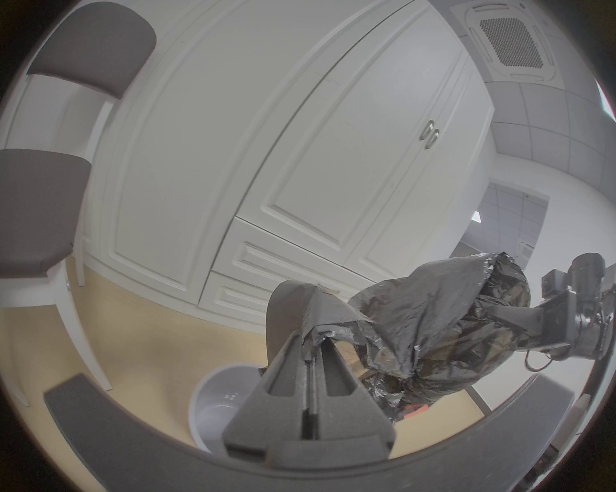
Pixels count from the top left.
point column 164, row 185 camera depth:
32.5 centimetres
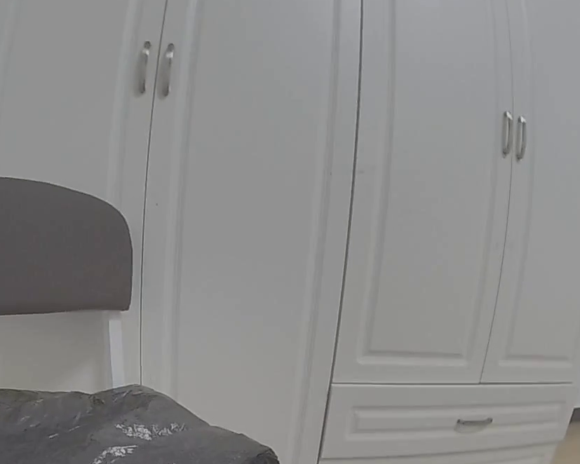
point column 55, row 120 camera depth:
63.9 centimetres
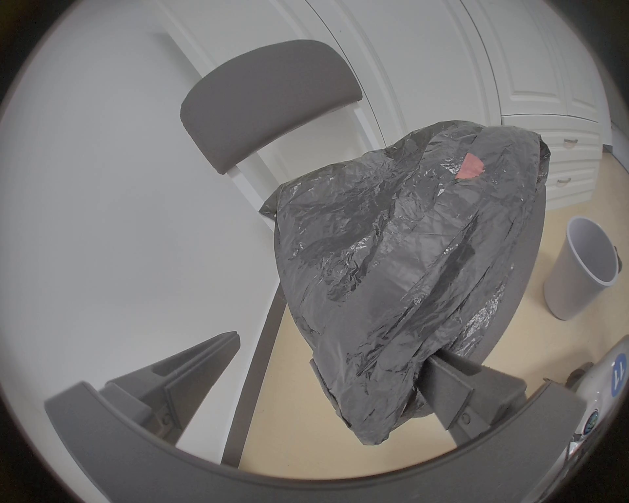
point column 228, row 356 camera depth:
7.8 centimetres
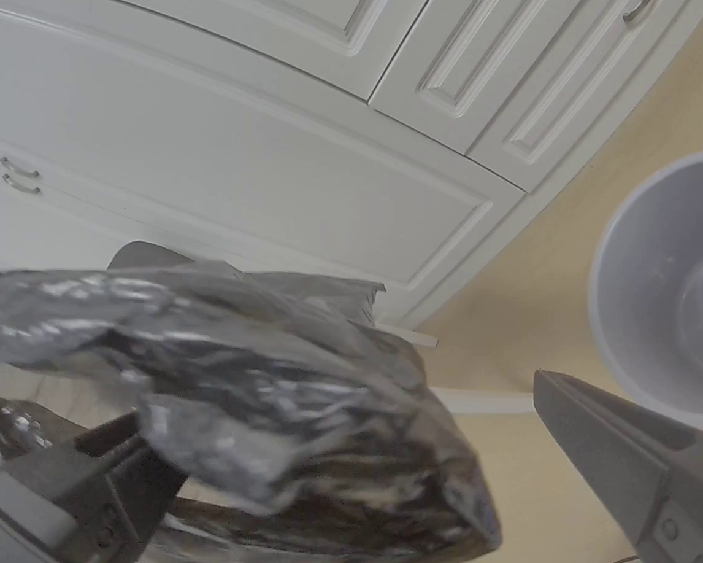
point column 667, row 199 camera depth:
21.6 centimetres
